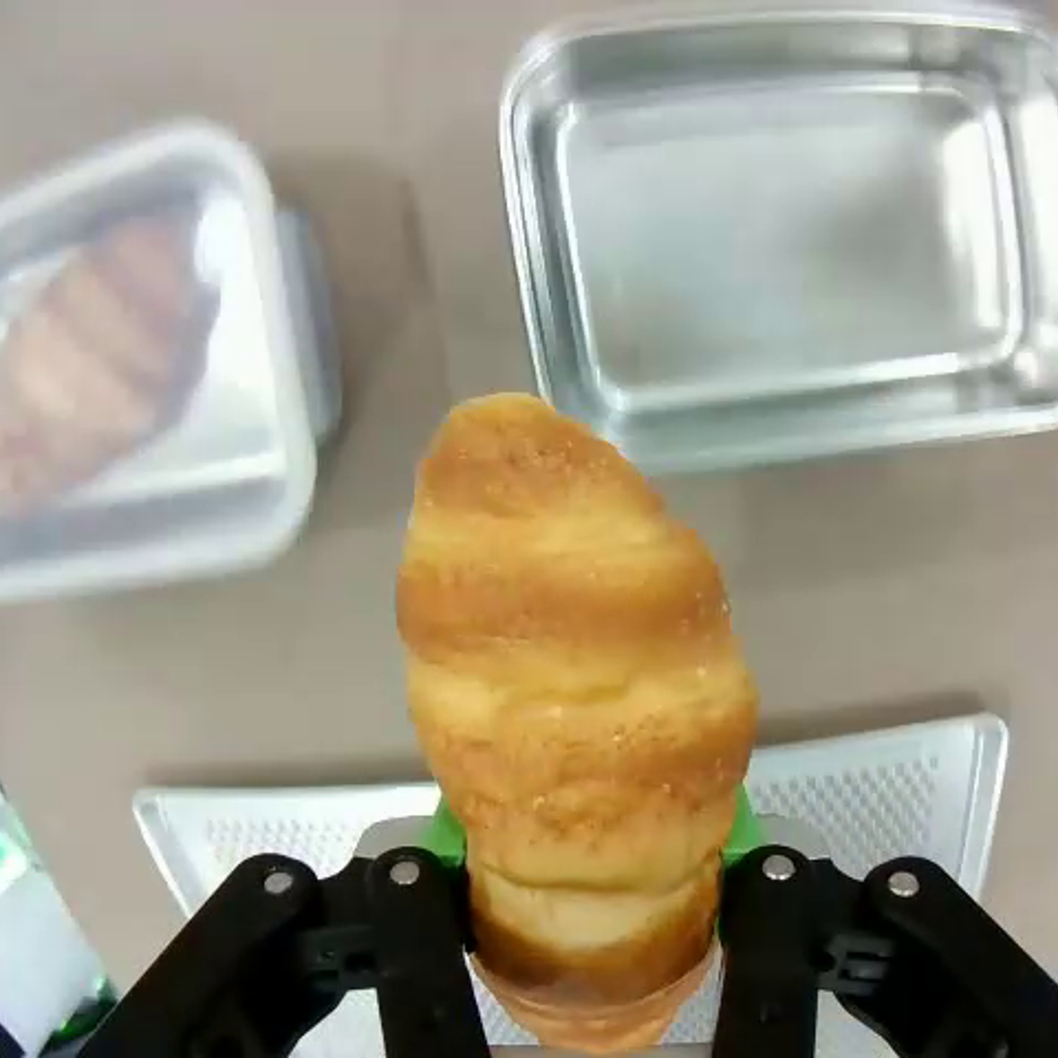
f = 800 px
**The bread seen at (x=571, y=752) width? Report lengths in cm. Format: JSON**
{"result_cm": 4.6}

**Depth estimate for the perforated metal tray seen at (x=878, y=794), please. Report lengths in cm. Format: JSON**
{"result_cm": 33.2}

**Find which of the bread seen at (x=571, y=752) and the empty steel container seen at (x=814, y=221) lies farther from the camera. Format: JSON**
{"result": "empty steel container"}

